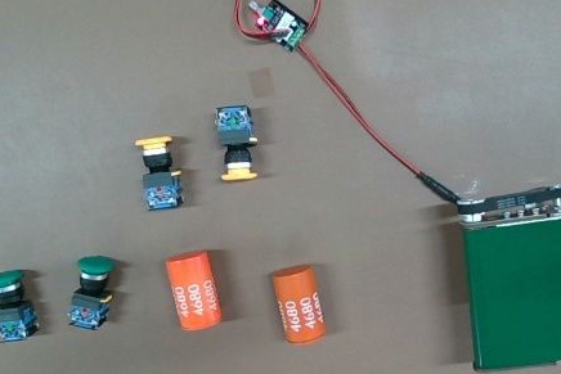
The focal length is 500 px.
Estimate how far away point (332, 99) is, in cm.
54.4
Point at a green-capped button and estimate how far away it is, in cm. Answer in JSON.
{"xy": [97, 265], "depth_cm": 55.5}
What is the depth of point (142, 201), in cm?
57.0
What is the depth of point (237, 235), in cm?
57.2
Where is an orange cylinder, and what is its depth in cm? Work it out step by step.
Pixel: (194, 294)
Edge pixels: (185, 253), (203, 328)
Size in the image = sqrt((203 - 185)^2 + (328 - 253)^2) = 77 px
Physical size: about 8.4 cm
Depth = focal length * physical size / size in the image = 500 * 8.4 / 77 = 54.5 cm
